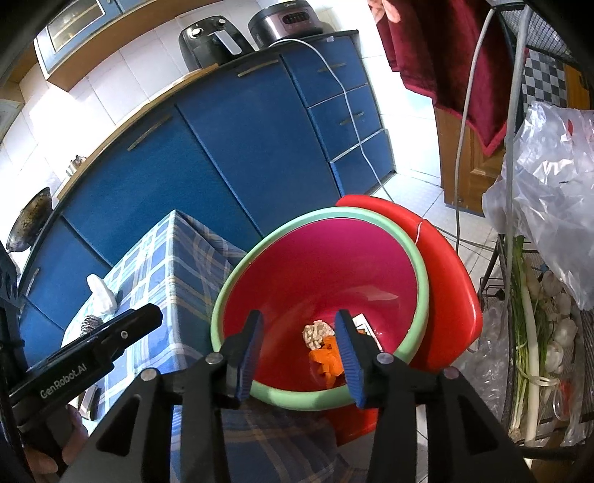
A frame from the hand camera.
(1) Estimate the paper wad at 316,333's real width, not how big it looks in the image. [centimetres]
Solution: 5.8
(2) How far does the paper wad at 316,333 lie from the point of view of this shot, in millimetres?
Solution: 420
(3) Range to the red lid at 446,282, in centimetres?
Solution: 19.2
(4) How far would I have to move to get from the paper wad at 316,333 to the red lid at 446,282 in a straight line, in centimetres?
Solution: 28.1
